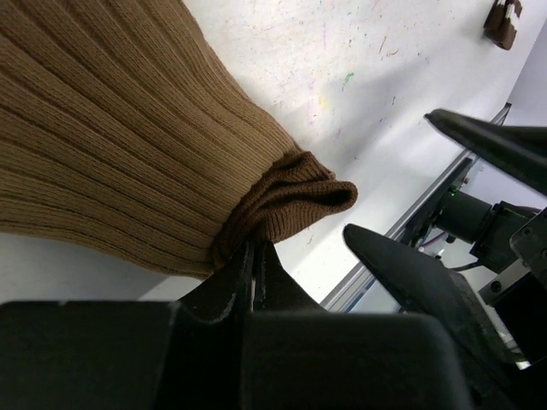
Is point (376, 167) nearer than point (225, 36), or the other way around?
point (225, 36)

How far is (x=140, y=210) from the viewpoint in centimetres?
10.5

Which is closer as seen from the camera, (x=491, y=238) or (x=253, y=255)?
(x=253, y=255)

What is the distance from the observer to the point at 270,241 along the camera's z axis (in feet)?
0.45

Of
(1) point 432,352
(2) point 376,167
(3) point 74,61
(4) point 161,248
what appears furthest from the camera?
(2) point 376,167

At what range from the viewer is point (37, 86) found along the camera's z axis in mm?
71

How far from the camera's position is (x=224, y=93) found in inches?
4.14

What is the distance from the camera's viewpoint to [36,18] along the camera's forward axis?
0.217 ft

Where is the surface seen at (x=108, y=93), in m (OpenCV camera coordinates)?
(-0.040, -0.028, 0.082)

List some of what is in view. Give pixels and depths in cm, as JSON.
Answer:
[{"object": "tan sock", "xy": [111, 128], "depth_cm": 8.6}]

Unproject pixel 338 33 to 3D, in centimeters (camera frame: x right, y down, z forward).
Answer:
(2.9, -7.6, 14.6)

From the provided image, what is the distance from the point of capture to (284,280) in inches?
3.77

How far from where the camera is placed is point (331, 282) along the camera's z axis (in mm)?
310

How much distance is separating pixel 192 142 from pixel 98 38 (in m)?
0.04

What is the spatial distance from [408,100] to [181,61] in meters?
0.20

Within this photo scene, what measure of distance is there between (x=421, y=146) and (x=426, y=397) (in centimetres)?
32.7

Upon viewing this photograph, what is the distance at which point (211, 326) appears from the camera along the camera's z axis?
4.2 centimetres

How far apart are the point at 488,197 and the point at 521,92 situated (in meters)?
0.24
